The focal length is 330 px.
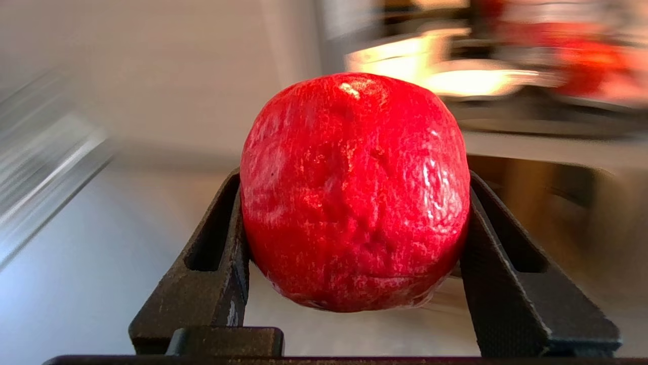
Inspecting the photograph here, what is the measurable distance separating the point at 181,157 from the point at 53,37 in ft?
0.659

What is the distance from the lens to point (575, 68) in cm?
48.6

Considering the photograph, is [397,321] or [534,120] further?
[397,321]

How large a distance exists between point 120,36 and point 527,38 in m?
0.588

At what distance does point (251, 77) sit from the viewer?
0.361 m

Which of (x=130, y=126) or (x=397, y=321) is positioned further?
(x=397, y=321)

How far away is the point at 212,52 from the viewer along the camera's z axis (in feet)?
1.145

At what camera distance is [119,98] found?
1.421 ft

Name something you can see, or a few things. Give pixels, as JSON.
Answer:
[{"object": "round red apple-like fruit", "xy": [354, 203]}]

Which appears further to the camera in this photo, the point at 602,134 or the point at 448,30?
the point at 448,30

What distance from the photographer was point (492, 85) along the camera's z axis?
0.532 m

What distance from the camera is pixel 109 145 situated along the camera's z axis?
0.514 meters

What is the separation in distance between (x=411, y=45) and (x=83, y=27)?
0.528m

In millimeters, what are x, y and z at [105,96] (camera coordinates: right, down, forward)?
(-294, -115, 436)

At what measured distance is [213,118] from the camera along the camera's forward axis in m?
0.423

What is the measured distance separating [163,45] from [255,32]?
11.5 centimetres

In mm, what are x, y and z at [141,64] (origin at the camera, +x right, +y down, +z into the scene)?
(-215, -138, 382)

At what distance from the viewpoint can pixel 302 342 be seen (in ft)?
3.479
